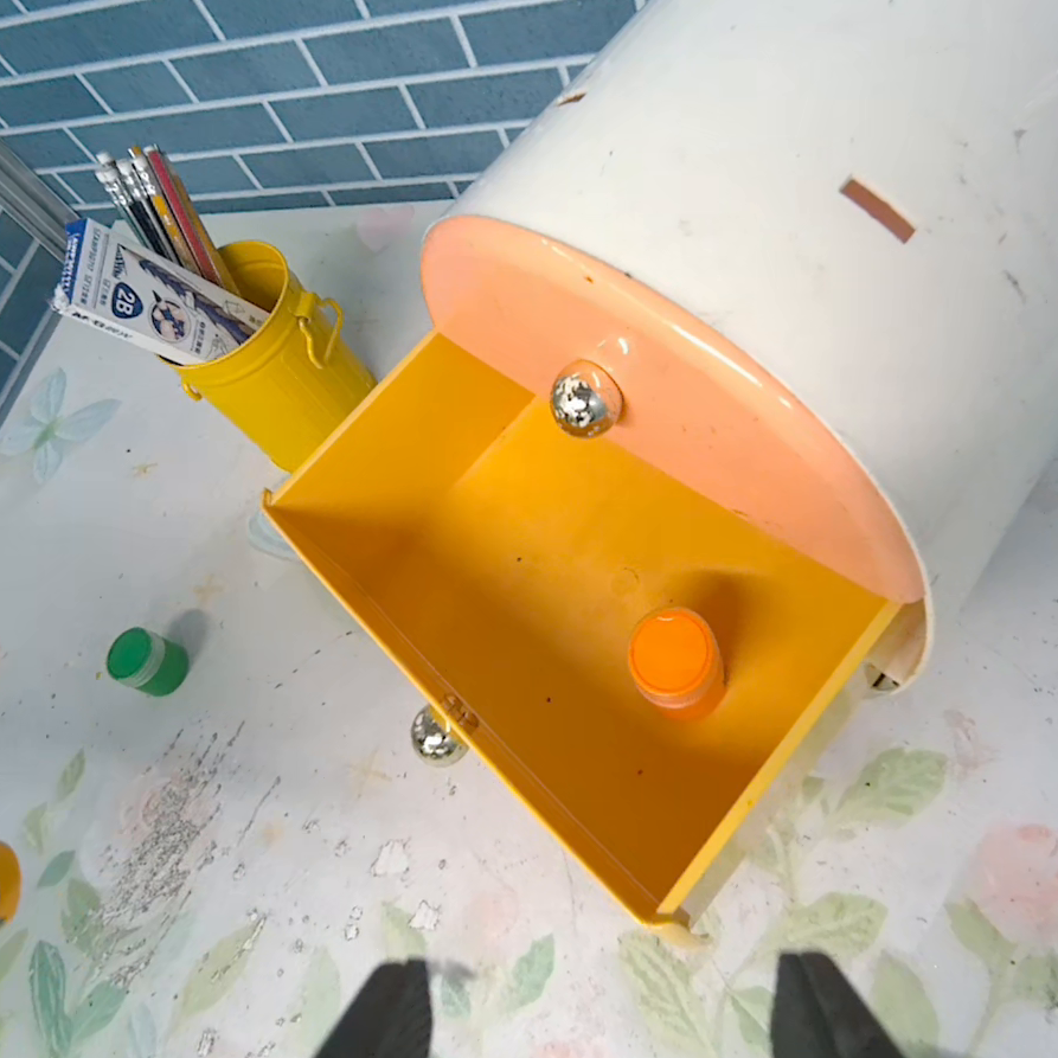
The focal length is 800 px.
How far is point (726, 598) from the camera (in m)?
0.337
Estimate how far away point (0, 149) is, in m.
0.718
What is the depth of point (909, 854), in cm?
36.6
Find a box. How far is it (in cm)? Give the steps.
Position in the image: (129, 292)
Edges: (132, 341), (171, 264)
Size in the image = √((171 − 132)² + (341 − 264)²) = 86 px
True size ≈ 4.8 cm
Depth = focal length × true size ÷ size in the image = 800 × 4.8 ÷ 86 = 44.7 cm
